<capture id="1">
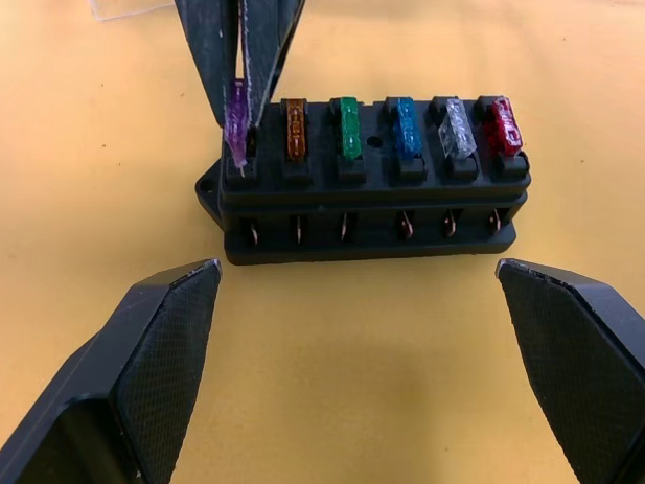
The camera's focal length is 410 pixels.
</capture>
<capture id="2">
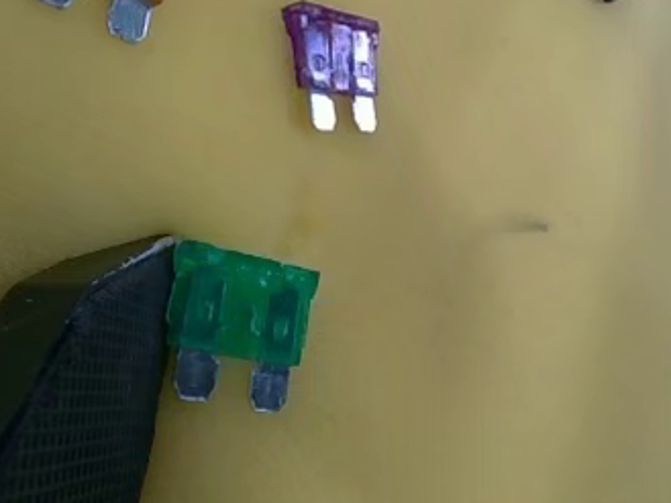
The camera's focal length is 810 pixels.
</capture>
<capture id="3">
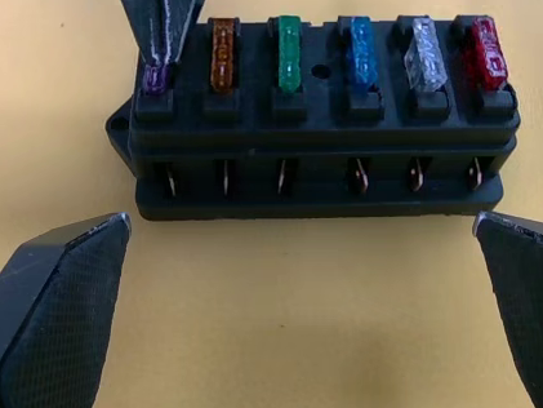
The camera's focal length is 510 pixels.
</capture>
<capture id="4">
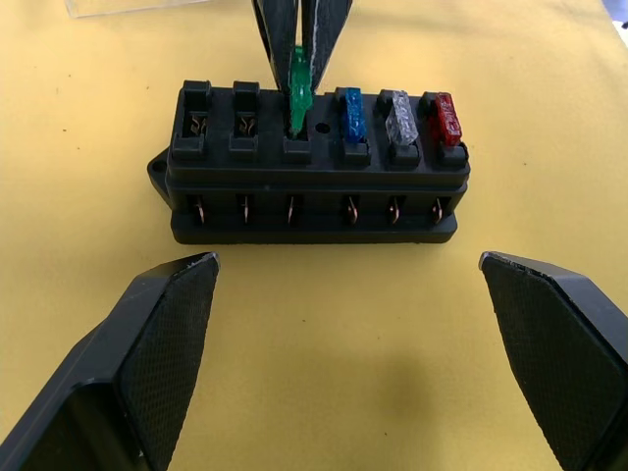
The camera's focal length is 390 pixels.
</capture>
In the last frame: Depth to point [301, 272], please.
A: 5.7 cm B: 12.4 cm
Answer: B
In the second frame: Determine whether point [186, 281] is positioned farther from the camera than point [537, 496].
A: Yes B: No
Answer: B
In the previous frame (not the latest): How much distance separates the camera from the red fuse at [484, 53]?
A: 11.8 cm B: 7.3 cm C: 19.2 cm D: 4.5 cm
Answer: A
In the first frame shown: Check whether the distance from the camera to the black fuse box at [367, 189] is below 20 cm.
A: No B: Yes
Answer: B
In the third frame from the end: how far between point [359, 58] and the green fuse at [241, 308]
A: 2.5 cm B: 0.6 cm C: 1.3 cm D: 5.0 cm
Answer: D
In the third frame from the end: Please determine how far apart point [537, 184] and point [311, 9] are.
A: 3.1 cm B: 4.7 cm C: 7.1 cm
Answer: C
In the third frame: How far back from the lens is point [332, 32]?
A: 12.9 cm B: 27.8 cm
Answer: A
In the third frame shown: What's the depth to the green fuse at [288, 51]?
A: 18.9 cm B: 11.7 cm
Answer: B
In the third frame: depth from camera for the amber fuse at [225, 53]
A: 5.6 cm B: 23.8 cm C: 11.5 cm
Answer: C
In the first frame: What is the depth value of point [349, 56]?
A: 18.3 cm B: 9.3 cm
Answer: A
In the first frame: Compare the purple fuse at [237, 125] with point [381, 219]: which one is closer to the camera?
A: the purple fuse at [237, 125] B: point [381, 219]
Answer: A
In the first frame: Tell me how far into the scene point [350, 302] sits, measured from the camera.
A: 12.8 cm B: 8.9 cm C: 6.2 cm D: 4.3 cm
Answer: A
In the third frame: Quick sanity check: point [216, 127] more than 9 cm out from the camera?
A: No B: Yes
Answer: B
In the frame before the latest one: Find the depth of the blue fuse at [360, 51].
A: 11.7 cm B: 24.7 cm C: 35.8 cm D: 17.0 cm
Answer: A
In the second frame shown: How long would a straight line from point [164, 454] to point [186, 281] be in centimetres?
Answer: 2.0 cm.
